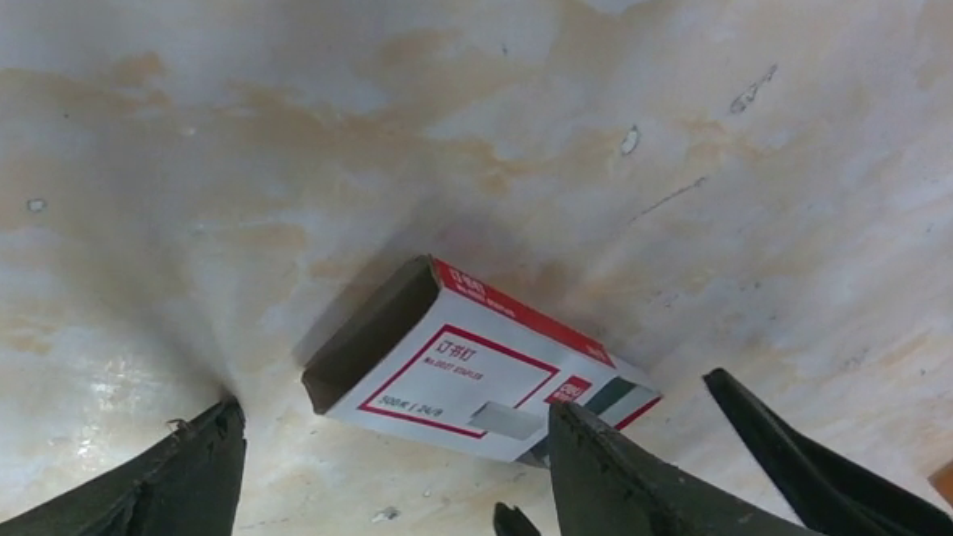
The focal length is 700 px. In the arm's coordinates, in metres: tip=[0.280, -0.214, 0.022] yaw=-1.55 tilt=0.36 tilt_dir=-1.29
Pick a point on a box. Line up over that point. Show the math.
Box: pixel (445, 367)
Where the gripper would land: (392, 416)
Gap right in the image ≈ 0.011 m
Gap up in the image ≈ 0.014 m
Image right, in the arm's axes = (cos(yaw), sin(yaw)) = (cos(-1.55), sin(-1.55)) = (0.021, -1.000)
Image up, in the arm's axes = (-sin(yaw), cos(yaw)) = (1.000, 0.021)
Move = gap right × image right + gap up × image up = 0.011 × (0.021, -1.000) + 0.014 × (1.000, 0.021) = (0.014, -0.011) m
Target = tip + move = (0.280, -0.214) + (0.014, -0.011) = (0.294, -0.225) m
Distance to move = √(0.014² + (-0.011)²) = 0.018 m
Lined up before moving (within 0.02 m)? 0.018 < 0.02, so yes
